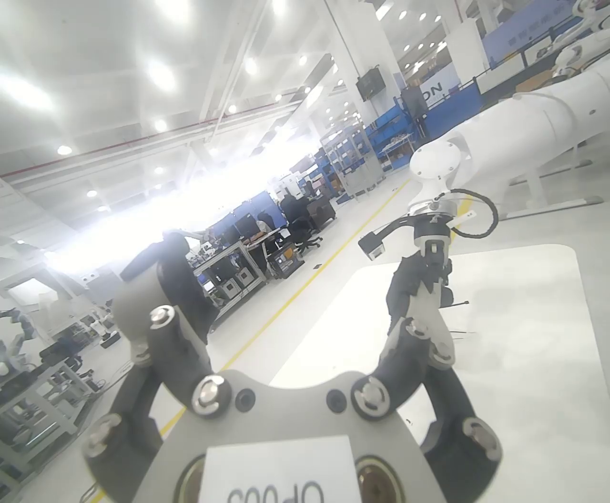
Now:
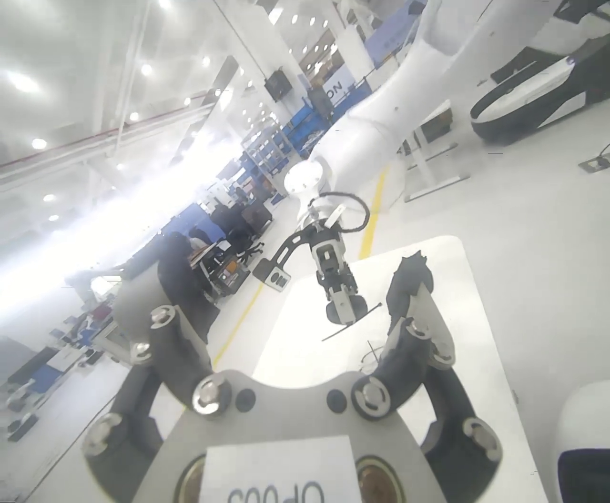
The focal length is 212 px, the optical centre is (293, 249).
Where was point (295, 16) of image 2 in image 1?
[404, 12]
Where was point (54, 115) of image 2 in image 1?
[176, 103]
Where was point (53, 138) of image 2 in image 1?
[171, 122]
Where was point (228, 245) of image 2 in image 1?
[288, 233]
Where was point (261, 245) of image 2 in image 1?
[319, 239]
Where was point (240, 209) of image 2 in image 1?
[307, 203]
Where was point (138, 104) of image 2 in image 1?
[237, 98]
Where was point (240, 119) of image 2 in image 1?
[323, 117]
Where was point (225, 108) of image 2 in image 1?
[310, 106]
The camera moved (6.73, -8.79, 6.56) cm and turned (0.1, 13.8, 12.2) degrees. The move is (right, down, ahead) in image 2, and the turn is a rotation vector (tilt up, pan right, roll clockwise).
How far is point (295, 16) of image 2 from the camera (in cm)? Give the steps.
Match in image 1: (404, 12)
Lens distortion: small
Corrected for the turn = (404, 12) rotated by (-0.1, -13.8, -12.2) degrees = (298, 16)
Disparity in x = 298 - 295 = 3 px, too small to triangulate
Depth: about 517.7 cm
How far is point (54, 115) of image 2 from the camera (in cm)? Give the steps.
Match in image 1: (176, 103)
Lens distortion: small
Corrected for the turn = (176, 103) rotated by (-0.1, -13.8, -12.2) degrees = (60, 112)
Disparity in x = 60 - 54 = 6 px, too small to triangulate
Depth: about 417.0 cm
